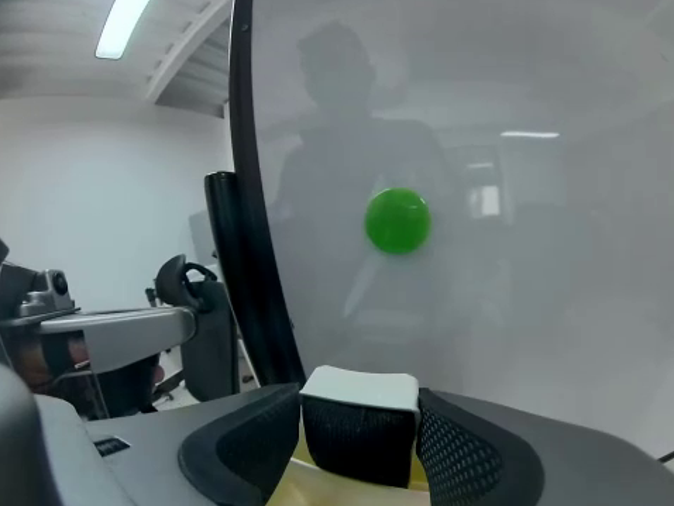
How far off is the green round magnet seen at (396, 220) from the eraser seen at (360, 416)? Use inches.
Somewhere around 3.5 in.

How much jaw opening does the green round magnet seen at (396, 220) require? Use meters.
0.031 m or so.

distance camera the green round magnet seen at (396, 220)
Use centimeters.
Looks like 9.9 cm.

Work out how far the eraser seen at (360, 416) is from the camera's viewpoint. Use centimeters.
8.0 cm from the camera.

